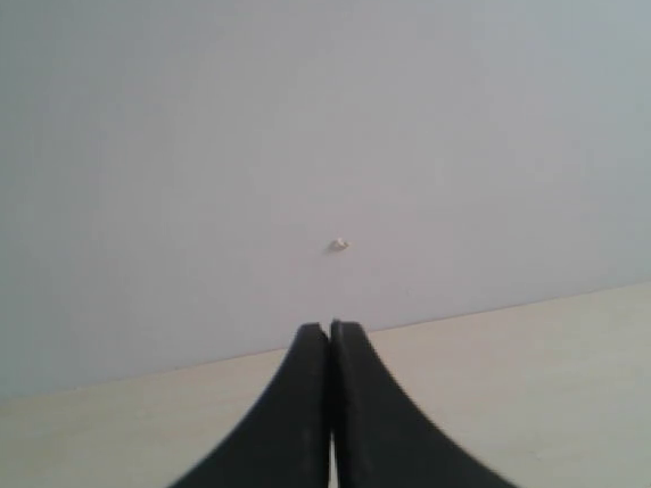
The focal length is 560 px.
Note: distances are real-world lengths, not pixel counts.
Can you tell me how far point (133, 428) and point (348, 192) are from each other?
38.8 cm

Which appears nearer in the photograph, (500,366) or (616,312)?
(500,366)

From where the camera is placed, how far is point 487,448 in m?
0.55

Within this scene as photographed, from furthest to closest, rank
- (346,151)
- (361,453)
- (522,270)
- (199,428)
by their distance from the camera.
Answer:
(522,270)
(346,151)
(199,428)
(361,453)

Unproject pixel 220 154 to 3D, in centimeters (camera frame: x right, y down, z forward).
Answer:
(-13.4, -11.4, 70.6)

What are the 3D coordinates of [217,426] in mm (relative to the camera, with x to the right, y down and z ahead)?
(-121, 204, 644)

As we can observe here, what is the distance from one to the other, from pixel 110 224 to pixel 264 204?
19.6 centimetres

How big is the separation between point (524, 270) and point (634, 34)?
34.9 cm

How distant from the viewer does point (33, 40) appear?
63.1cm

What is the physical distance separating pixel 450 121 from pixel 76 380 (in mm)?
612

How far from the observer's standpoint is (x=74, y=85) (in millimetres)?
653

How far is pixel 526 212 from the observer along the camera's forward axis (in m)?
0.80

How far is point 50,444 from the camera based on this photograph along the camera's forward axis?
0.65 metres

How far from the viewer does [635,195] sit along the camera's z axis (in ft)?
2.67

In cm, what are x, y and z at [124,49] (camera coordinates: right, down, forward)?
(-23.5, -22.8, 64.7)

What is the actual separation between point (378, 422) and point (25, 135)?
0.70m

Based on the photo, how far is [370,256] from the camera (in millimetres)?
787

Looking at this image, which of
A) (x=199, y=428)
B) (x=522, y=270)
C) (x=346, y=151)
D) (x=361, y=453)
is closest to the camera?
(x=361, y=453)

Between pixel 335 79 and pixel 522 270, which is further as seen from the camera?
pixel 522 270

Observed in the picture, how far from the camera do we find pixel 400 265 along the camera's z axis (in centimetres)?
79.8

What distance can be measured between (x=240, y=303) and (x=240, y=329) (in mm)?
40

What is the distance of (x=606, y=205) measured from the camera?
81.4 cm

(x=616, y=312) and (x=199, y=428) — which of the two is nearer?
(x=199, y=428)
